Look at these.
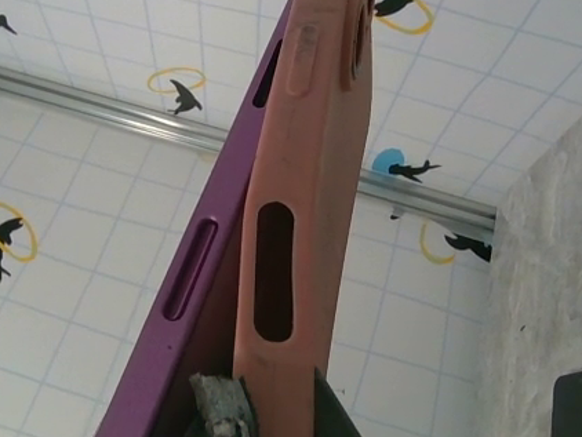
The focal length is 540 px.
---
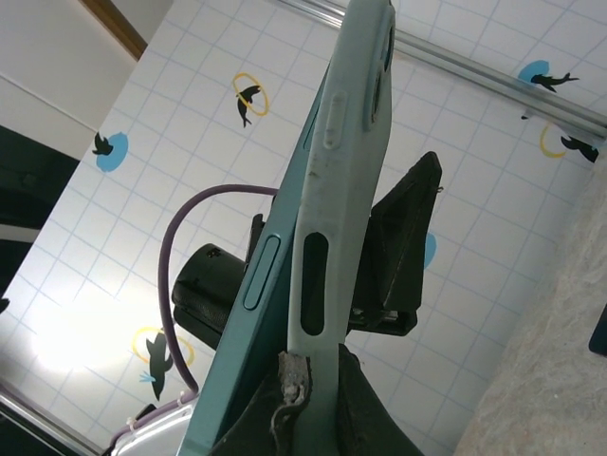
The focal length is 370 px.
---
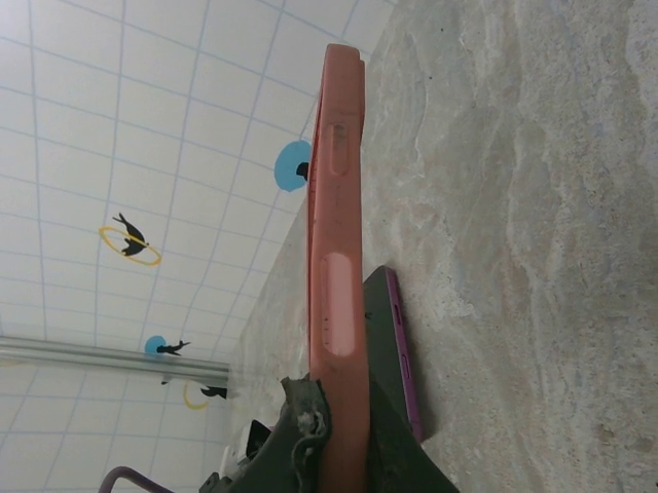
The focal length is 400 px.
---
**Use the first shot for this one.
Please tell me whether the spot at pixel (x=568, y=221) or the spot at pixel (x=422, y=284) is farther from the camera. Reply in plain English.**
I think the spot at pixel (x=422, y=284).

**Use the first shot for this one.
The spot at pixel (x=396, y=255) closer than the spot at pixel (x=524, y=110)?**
No.

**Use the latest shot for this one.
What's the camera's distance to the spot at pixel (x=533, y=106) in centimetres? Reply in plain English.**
21.9 cm, roughly.

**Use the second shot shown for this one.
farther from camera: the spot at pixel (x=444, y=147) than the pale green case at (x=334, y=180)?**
Yes.

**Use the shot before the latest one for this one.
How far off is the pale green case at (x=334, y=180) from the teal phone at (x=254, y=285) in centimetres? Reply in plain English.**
~3.5 cm

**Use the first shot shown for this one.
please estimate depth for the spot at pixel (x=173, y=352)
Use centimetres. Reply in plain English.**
Close to 9.4 cm.

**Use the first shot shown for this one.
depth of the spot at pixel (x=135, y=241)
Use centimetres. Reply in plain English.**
Looks like 77.6 cm.

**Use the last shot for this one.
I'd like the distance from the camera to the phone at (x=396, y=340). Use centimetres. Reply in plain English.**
Somewhere near 26.9 cm.

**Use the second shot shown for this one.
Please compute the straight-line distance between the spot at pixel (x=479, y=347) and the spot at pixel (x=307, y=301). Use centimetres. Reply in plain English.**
Best guess: 72.6 cm.

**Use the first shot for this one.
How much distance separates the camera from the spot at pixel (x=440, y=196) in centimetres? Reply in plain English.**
That's 82.3 cm.

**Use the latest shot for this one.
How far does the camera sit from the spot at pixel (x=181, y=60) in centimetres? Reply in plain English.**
Roughly 48.4 cm.

